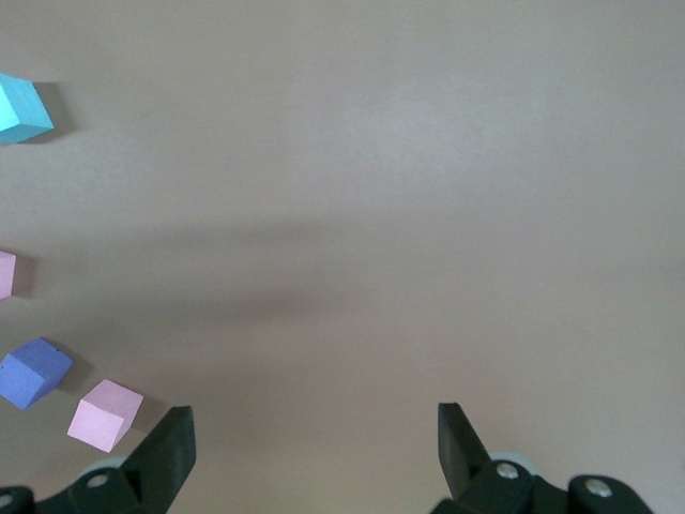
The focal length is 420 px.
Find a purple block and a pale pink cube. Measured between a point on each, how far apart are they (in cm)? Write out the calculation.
Purple block: at (32, 369), depth ≈ 54.6 cm
Pale pink cube: at (8, 259), depth ≈ 55.9 cm
Offset in the image plane ≈ 15.3 cm
Depth offset = 55.9 - 54.6 = 1.3 cm
Straight-line distance = √(offset in the image plane² + depth offset²) = √(15.3² + 1.3²) = 15.4 cm
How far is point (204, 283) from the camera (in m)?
0.582
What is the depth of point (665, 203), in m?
0.546
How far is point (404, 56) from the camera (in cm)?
51.6
